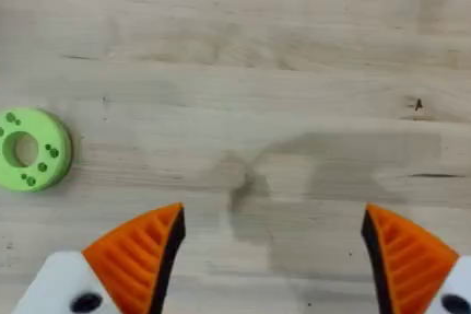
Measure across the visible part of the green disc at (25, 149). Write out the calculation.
Actual size: about 8.6 cm
Opposite edges: (25, 108), (25, 190)
Size in the image = 190 - 108 = 82 px
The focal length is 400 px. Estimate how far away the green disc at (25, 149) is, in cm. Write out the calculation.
Depth = focal length * actual size / size in the image = 400 * 8.6 / 82 = 42.0 cm
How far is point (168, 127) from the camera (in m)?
0.432
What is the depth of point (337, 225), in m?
0.435
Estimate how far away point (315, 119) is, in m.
0.430
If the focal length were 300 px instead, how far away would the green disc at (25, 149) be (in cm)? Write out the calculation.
Depth = focal length * actual size / size in the image = 300 * 8.6 / 82 = 31.5 cm
